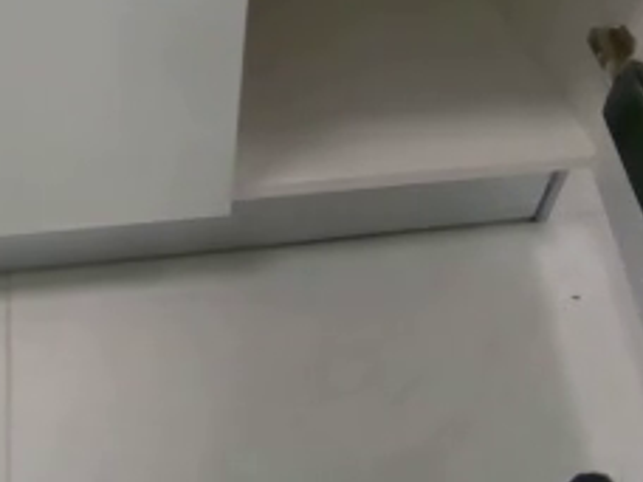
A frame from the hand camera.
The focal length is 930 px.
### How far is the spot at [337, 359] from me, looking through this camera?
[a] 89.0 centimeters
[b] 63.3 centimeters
a

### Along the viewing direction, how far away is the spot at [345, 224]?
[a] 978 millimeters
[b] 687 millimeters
a

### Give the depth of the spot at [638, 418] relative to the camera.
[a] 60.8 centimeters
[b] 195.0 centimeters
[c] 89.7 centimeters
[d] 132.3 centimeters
c

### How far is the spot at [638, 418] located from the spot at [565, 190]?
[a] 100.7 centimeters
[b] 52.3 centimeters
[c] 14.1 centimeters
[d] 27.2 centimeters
d

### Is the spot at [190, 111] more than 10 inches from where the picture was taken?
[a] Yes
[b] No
a

